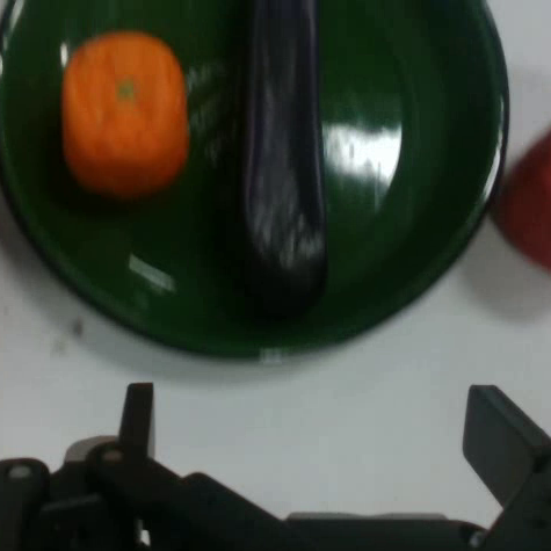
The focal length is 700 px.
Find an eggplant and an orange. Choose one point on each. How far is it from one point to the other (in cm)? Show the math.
Eggplant: pixel (282, 187), depth ≈ 28.9 cm
Orange: pixel (125, 113), depth ≈ 27.7 cm
Difference in the image plane ≈ 6.9 cm
Depth difference = 28.9 - 27.7 = 1.2 cm
Distance = √(difference in the image plane² + depth difference²) = √(6.9² + 1.2²) = 7.0 cm
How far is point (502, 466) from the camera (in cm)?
14.6
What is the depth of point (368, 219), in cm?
32.3
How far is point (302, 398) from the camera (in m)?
0.316
